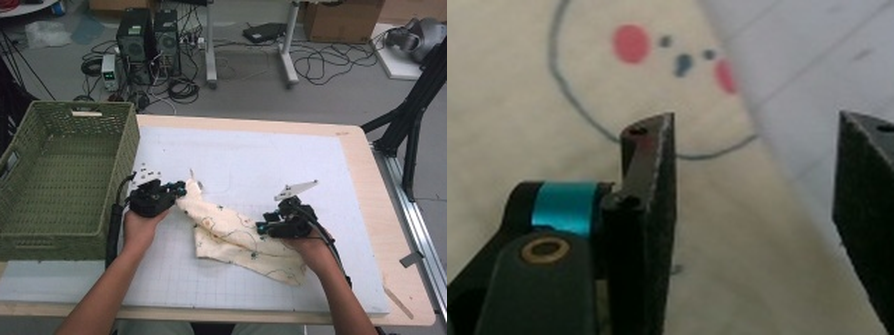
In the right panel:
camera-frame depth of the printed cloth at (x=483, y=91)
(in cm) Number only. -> 13.0
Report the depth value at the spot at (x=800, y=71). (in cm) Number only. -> 12.9
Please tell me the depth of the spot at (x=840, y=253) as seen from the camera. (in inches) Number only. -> 4.1
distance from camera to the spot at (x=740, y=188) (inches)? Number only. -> 4.8
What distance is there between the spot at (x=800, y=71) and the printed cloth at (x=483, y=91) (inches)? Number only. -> 3.0
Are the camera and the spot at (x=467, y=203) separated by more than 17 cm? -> no
